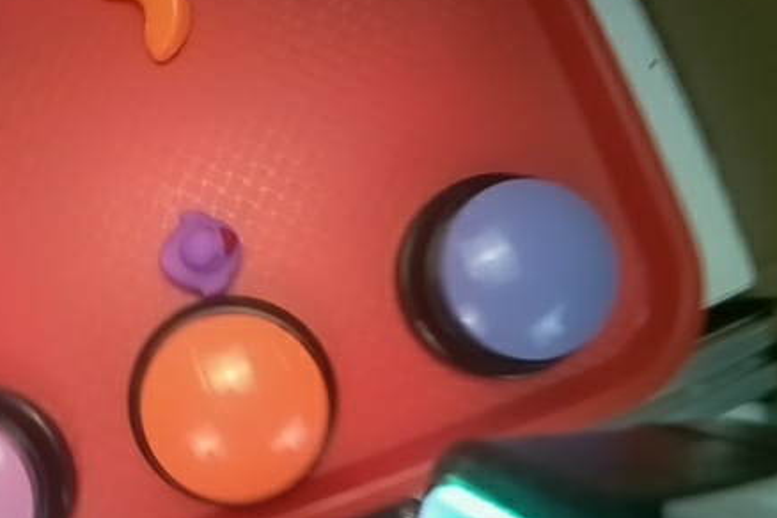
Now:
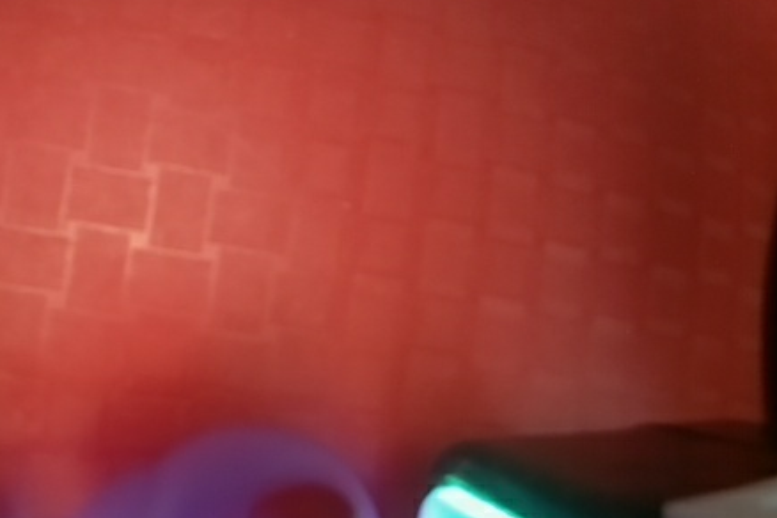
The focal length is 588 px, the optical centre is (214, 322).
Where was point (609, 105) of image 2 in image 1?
[362, 162]
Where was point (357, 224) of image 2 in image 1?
[270, 177]
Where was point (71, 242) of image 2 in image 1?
[195, 163]
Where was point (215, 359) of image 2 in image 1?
[222, 202]
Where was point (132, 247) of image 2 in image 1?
[209, 168]
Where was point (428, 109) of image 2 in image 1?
[301, 152]
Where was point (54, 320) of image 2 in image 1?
[185, 181]
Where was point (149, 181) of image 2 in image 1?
[218, 153]
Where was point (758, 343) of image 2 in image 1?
[397, 247]
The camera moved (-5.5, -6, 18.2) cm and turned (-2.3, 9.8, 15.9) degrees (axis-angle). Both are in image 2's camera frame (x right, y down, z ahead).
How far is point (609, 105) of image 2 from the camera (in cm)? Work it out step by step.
Match in image 1: (362, 162)
Lens distortion: too large to triangulate
Depth by eye ≈ 7.6 cm
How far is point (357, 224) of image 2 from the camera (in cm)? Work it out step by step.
Match in image 1: (270, 177)
Lens distortion: small
Corrected for the turn = (270, 177) rotated by (2.3, -9.8, -15.9) degrees = (125, 155)
Parallax in x = 125 − 357 = -232 px
Pixels from centre = 125 − 214 = -89 px
Depth = (focal length × move right − pixels from centre × move ahead) ÷ parallax = (588 × (-5.5) − (-89) × 18.2) ÷ (-232) = (-3234 − (-1619.8)) ÷ (-232) = -1614.2 ÷ (-232) = 7.0 cm
